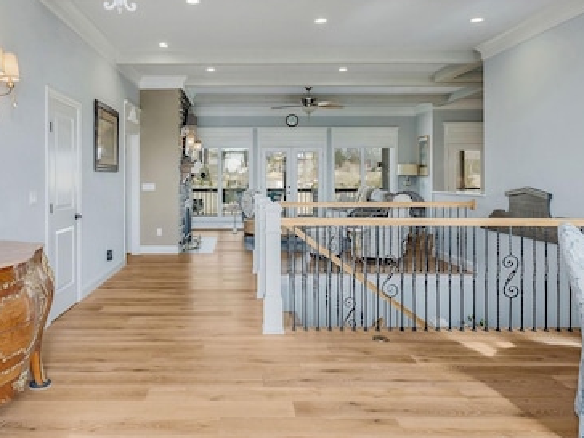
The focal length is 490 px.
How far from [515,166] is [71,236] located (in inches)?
190

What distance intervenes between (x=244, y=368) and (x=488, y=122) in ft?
15.3

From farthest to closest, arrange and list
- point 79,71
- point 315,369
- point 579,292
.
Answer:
point 79,71
point 315,369
point 579,292

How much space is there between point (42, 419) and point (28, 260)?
0.84 m

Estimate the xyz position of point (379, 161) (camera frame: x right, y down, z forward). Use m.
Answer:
(2.02, -1.39, 11.75)

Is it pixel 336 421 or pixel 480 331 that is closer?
pixel 336 421

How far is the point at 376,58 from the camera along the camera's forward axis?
21.1 ft

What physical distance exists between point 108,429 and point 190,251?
559cm

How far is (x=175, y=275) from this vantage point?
620 centimetres

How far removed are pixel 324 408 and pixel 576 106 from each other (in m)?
3.62

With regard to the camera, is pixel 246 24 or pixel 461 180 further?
pixel 461 180

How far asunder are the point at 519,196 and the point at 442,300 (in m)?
1.55

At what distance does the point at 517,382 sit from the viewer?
3.25 meters

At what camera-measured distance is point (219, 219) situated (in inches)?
450

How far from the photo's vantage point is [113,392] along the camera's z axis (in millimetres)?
2918

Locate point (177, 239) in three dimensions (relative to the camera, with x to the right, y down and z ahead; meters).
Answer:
(-1.84, 0.31, 7.78)

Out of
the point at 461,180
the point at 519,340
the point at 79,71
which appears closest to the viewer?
the point at 519,340

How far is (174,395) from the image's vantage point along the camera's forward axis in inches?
115

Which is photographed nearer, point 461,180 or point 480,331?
point 480,331

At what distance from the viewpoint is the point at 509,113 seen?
19.2 feet

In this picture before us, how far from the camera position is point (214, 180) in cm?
1140

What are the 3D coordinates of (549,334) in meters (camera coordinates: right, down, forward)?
(2.00, 0.88, 4.20)

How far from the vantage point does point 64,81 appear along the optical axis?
4.31 meters
